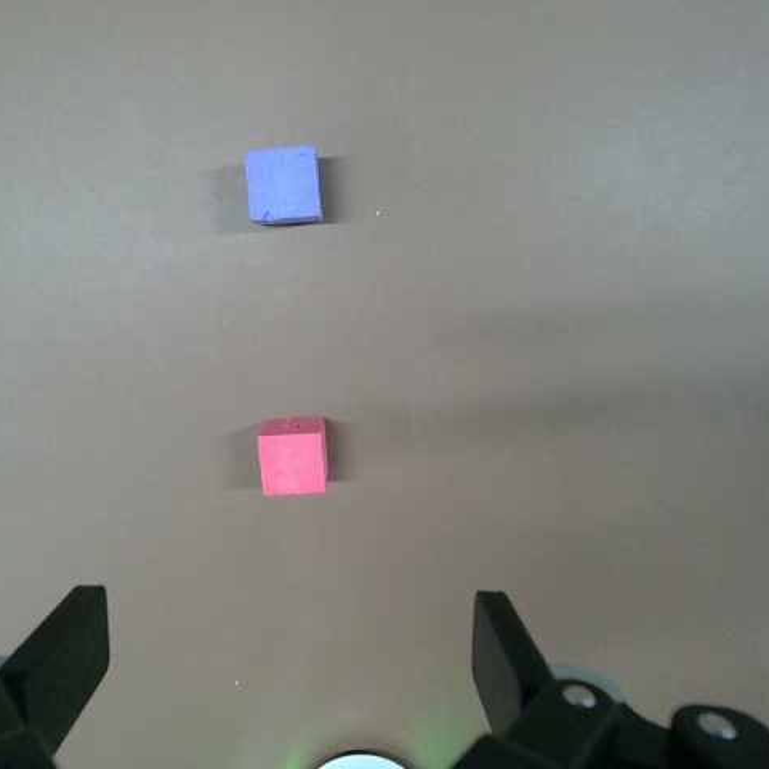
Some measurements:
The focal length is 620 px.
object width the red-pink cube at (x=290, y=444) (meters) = 0.061
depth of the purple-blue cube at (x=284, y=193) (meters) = 0.535
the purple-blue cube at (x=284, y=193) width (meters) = 0.059
